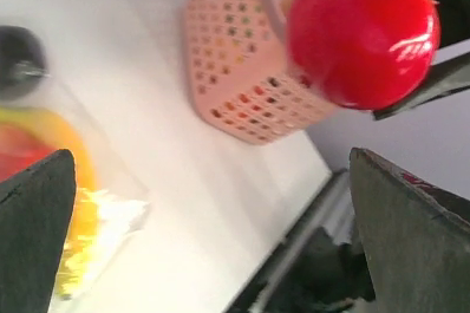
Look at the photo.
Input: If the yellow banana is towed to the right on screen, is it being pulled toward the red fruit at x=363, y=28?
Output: Yes.
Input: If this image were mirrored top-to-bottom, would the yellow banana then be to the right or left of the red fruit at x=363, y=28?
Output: Left.
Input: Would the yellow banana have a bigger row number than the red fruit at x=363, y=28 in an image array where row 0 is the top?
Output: Yes.
